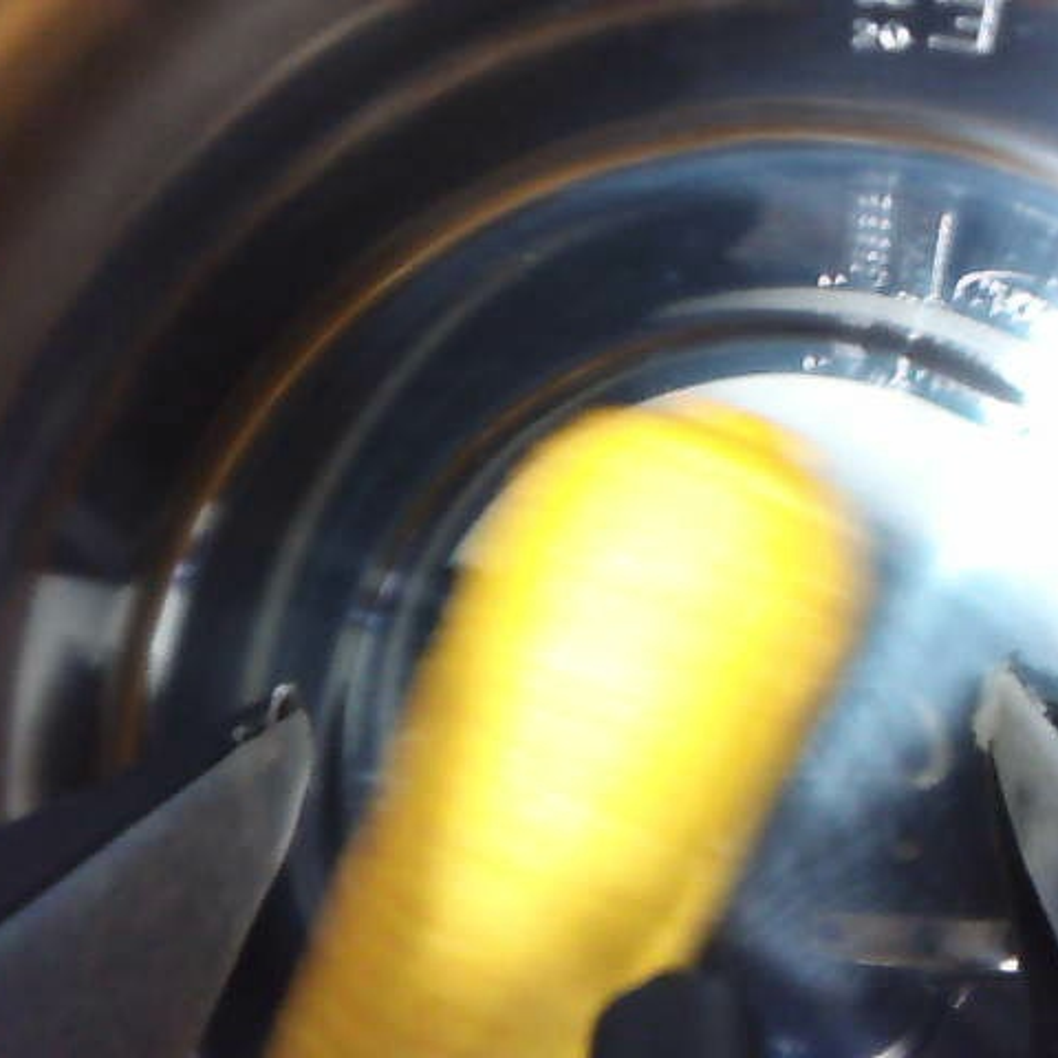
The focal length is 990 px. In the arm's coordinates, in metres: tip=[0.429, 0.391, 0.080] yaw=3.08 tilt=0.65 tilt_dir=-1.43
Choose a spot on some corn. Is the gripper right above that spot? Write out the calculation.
Corn: at (598, 774)
Where the gripper would land: (658, 717)
Error right in the image ≈ -0.005 m
Error up in the image ≈ -0.007 m
Image right, in the arm's axes = (cos(yaw), sin(yaw)) = (cos(3.08), sin(3.08)) = (-0.998, 0.062)
Image up, in the arm's axes = (-sin(yaw), cos(yaw)) = (-0.062, -0.998)
Move = error right × image right + error up × image up = -0.005 × (-0.998, 0.062) + (-0.007) × (-0.062, -0.998) = (0.005, 0.007) m
Target = tip + move = (0.429, 0.391) + (0.005, 0.007) = (0.434, 0.398) m
Distance to move = √(0.005² + 0.007²) = 0.009 m
Lined up (within 0.02 m)? 0.009 < 0.02, so yes
